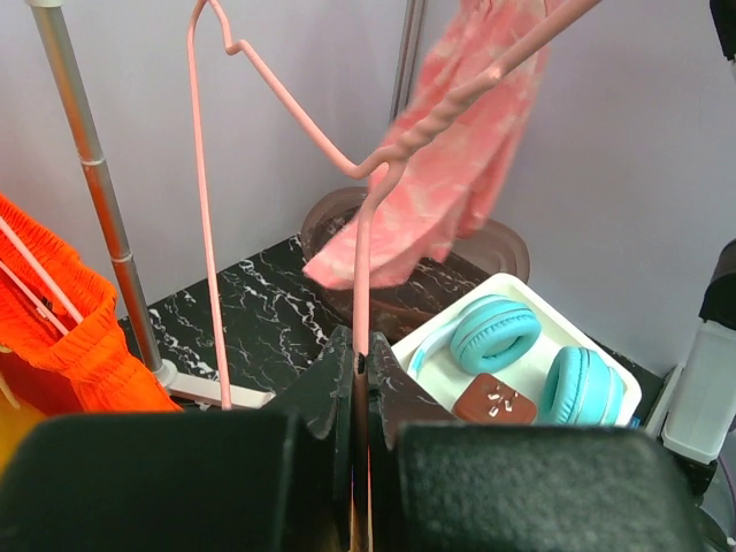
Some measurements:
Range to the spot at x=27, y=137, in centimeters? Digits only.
52.4
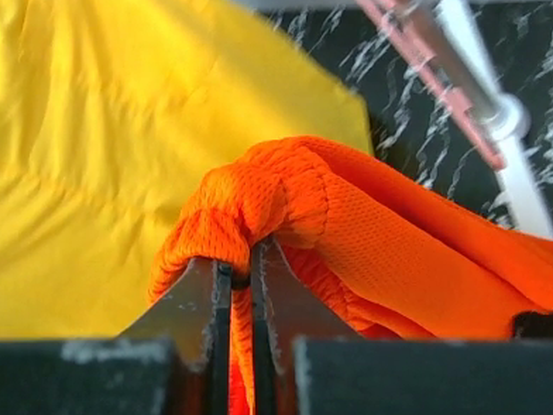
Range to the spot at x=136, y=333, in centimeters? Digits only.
8.1
